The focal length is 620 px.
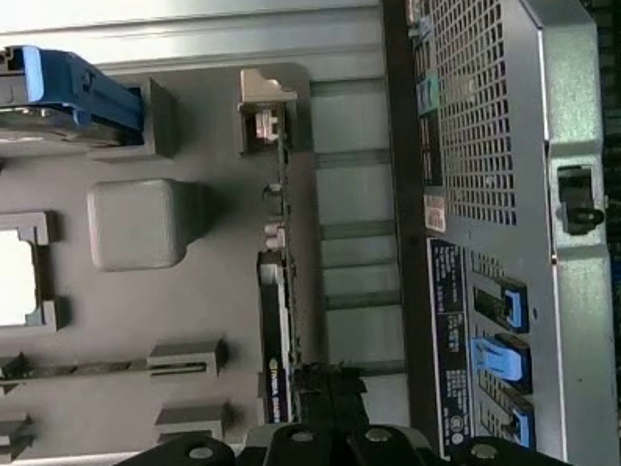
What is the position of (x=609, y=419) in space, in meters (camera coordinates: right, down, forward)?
(0.086, 0.054, 0.182)

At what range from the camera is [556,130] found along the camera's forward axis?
17.4 centimetres

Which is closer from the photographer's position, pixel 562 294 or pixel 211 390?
pixel 562 294

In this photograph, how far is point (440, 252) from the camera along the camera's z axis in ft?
1.082

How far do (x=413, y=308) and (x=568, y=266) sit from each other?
0.521ft

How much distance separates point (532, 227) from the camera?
7.46 inches

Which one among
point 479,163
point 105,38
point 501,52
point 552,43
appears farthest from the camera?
point 105,38

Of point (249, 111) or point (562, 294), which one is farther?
point (249, 111)

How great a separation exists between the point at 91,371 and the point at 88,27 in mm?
185

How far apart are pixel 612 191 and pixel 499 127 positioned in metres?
0.151

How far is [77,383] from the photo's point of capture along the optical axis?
0.334 m

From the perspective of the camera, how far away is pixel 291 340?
265 millimetres

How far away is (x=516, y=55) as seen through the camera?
7.36 inches

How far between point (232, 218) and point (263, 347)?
0.090m

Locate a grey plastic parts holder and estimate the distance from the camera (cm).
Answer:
(108, 326), 33.2 cm

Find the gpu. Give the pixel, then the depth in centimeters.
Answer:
(274, 341), 26.4 centimeters

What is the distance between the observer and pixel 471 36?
231 millimetres

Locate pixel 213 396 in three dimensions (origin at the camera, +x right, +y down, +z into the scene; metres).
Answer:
(-0.053, 0.089, 0.336)

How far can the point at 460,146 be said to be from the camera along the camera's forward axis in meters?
0.259
